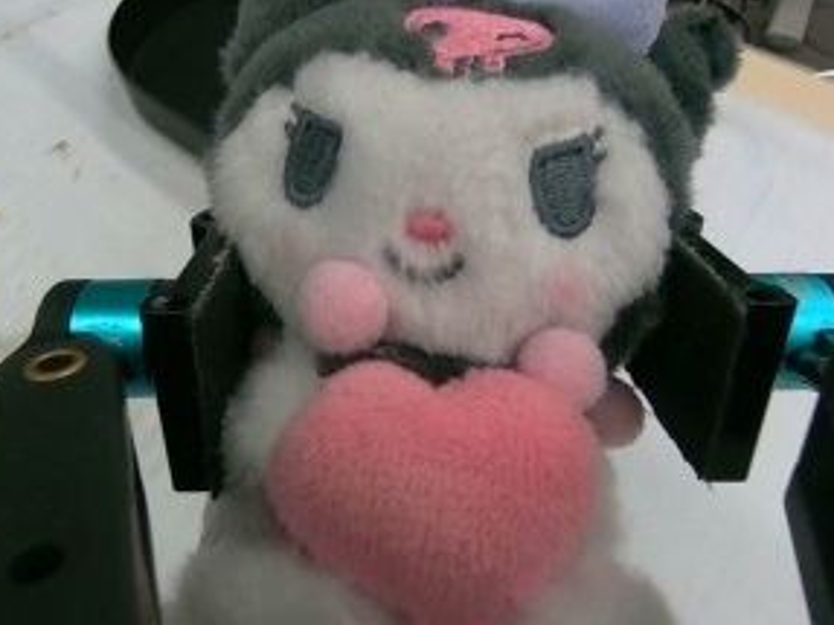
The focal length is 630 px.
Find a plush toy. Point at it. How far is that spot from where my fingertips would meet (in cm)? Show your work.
Where the fingertips would meet: at (438, 312), depth ≈ 11.2 cm
Plush toy: at (463, 117), depth ≈ 8.1 cm
Forward = object depth − fingertip depth = 8.1 − 11.2 = -3.1 cm
Right of the fingertips ≈ 0.1 cm
Down from the fingertips ≈ -2.7 cm
Distance = √(forward² + right² + down²) = √((-3.1)² + 0.1² + (-2.7)²) = 4.1 cm
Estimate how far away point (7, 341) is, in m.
0.256
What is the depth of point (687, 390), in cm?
9.1
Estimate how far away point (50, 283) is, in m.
0.273
